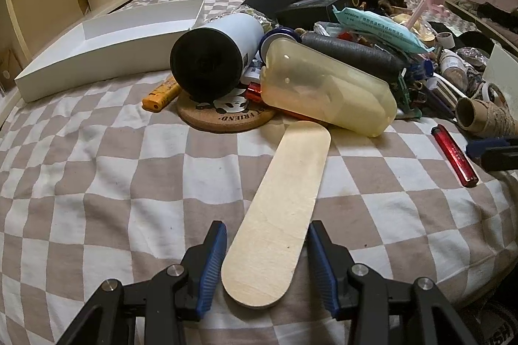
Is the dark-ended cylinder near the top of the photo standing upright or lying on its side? It is lying on its side, with its dark round end facing the camera.
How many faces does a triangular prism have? Five faces
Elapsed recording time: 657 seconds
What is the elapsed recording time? The elapsed recording time is 657 seconds.
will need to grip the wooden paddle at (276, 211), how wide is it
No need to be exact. Approx. 3 centimetres
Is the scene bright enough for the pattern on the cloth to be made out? Yes, the lighting is bright enough to see the pattern clearly.
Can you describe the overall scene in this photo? A two-fingered gripper reaches over a surface covered with a checked beige and white cloth, with a flat, pale wooden piece with rounded ends between its fingers. Behind it is a cluttered pile that includes a translucent yellowish container, a dark-ended cylinder and a spool of twine. A large white box or tray sits at the upper left.
